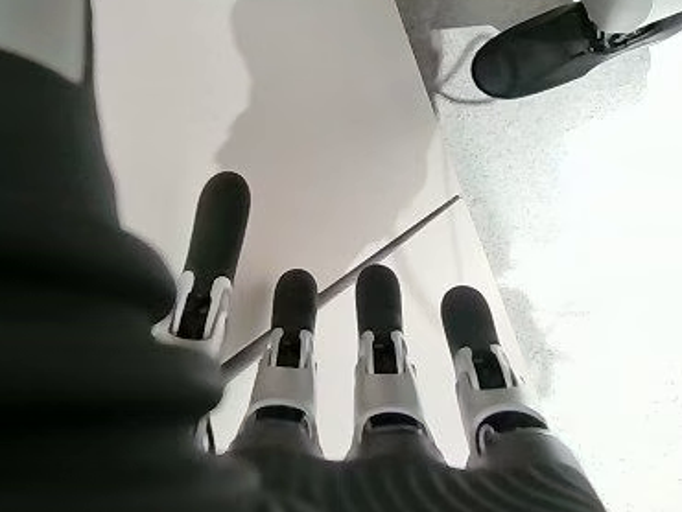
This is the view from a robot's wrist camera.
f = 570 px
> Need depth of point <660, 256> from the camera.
roughly 21.8 inches
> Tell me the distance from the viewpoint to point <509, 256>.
roughly 23.4 inches
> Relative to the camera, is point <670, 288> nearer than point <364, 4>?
nope
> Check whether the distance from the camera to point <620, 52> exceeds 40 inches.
nope
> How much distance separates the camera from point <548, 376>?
roughly 24.1 inches
